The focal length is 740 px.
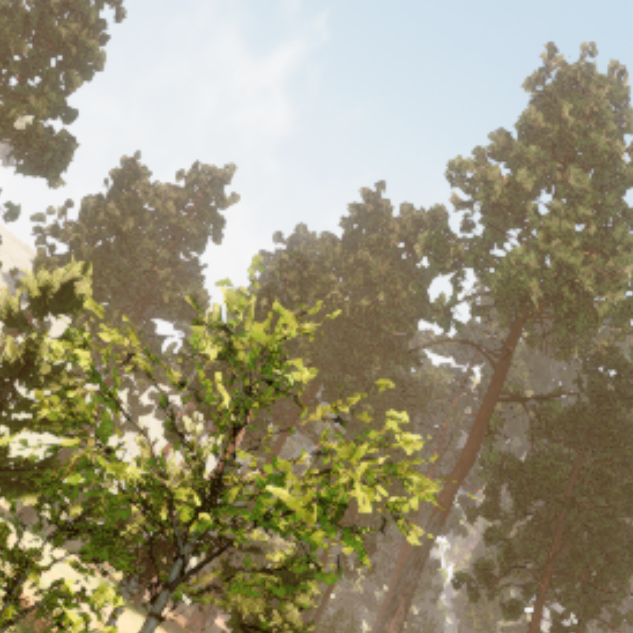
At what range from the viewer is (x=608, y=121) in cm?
5712

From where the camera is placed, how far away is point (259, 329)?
21.4 meters

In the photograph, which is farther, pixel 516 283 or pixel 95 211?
pixel 95 211

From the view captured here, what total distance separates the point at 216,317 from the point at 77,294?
9324 millimetres

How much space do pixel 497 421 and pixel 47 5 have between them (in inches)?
1651

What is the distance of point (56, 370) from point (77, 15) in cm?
2565

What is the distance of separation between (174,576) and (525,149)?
146 feet

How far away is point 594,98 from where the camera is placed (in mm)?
58269

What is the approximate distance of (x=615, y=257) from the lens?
1966 inches

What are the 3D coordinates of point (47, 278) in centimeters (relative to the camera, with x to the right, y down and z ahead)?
(-1001, -164, 2781)

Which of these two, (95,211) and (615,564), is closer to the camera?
(615,564)

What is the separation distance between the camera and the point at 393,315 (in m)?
58.4

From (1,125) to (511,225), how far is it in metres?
34.7

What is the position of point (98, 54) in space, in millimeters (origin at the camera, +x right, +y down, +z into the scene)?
(-13211, -16163, 43494)

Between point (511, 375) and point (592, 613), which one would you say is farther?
point (511, 375)

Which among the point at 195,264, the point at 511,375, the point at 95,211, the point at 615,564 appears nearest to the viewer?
the point at 615,564

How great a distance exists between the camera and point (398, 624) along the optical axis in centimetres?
4757

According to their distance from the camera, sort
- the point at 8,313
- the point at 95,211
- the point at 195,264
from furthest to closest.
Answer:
the point at 195,264 → the point at 95,211 → the point at 8,313

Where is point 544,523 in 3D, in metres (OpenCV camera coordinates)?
(15.30, 13.36, 51.20)

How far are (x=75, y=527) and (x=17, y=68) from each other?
106ft

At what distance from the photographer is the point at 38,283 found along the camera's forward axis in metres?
28.1

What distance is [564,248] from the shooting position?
4678 cm

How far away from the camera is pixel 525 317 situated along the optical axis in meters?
54.9
